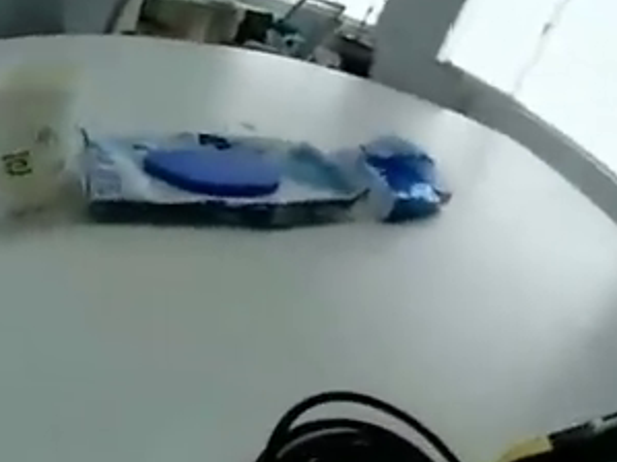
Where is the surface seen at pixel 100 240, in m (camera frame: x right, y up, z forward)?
(-0.118, 0.001, 0.232)

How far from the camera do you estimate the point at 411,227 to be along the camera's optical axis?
0.368 metres

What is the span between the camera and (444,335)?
256 millimetres

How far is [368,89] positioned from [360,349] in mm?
770

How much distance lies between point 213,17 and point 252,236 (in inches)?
143.81

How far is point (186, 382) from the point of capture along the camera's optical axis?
0.171 metres

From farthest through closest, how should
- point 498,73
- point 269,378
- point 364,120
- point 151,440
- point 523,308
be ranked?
point 498,73 > point 364,120 > point 523,308 > point 269,378 > point 151,440

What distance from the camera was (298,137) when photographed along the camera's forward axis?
468mm

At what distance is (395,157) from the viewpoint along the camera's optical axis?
1.372 feet

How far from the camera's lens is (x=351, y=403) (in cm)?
18.8

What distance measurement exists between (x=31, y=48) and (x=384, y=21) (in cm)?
291.3

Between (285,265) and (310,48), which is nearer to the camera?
(285,265)

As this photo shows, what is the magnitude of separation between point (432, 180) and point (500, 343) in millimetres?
202

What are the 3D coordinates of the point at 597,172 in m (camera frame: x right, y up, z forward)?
(1.458, 0.412, 1.916)

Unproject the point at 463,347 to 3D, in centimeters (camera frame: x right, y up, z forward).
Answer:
(9.6, -6.9, 25.2)

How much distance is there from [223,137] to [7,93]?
21.1 centimetres

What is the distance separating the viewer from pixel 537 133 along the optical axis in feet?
7.164

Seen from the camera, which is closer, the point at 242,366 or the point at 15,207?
the point at 242,366

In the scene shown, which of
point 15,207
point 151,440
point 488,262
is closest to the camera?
point 151,440

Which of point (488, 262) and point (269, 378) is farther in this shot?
point (488, 262)

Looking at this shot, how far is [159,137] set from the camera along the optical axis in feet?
1.152

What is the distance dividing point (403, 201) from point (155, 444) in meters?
0.295

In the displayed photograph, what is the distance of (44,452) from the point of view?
12.3 centimetres
